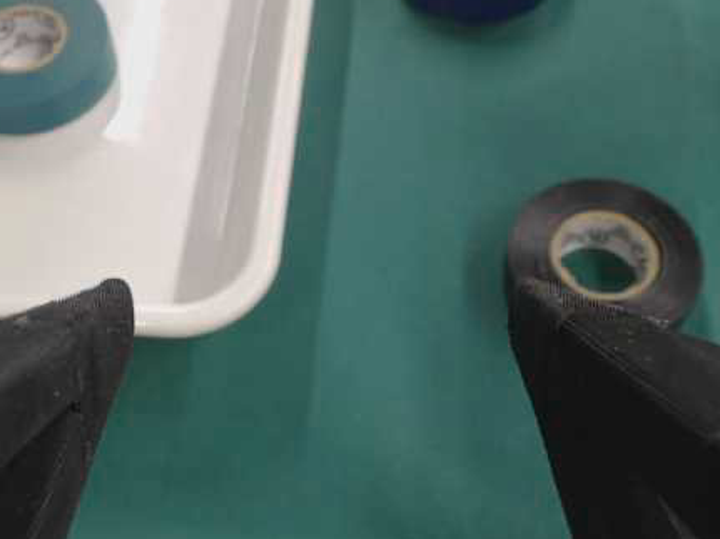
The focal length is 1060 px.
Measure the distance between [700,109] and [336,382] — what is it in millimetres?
191

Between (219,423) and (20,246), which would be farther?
(20,246)

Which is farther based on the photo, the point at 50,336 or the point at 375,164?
the point at 375,164

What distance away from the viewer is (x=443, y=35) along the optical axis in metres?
0.456

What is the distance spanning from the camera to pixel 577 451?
14.1 centimetres

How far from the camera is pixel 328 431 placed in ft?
1.171

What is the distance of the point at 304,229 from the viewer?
0.401 metres

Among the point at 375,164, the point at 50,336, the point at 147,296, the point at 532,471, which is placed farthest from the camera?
the point at 375,164

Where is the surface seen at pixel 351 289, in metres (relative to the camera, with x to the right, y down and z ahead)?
(-0.003, 0.007, 0.387)

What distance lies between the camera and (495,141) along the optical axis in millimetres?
425

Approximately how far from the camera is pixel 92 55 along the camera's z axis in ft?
1.379

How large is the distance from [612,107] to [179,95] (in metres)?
0.176

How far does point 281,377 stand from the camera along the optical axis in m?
0.368

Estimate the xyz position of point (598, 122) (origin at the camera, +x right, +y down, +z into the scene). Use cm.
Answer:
(9.5, -5.9, 43.0)

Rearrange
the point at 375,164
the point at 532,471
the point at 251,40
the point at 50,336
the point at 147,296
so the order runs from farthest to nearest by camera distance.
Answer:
the point at 251,40 > the point at 375,164 > the point at 147,296 > the point at 532,471 > the point at 50,336

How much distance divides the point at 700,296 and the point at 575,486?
0.864 feet

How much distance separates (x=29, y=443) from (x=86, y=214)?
0.281 m

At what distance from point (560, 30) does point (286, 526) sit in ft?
0.803

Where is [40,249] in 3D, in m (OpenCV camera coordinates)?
(-0.120, -0.008, 0.395)

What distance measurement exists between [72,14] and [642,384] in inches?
14.43

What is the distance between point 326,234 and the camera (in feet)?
1.312

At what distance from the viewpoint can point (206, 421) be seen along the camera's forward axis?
358mm

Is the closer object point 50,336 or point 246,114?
point 50,336
